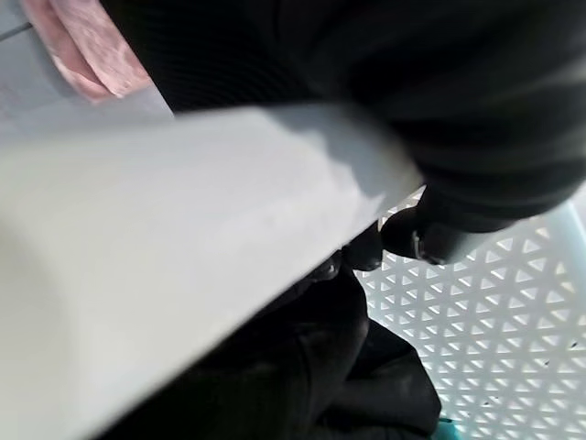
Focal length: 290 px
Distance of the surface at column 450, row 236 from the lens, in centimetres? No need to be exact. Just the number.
13
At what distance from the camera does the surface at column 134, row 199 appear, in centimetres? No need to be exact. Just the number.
6
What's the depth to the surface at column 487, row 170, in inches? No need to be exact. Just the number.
3
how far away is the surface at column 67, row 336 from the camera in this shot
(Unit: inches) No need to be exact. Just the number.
2
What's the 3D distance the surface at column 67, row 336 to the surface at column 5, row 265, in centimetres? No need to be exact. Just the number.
2
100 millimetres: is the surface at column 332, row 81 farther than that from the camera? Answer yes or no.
no
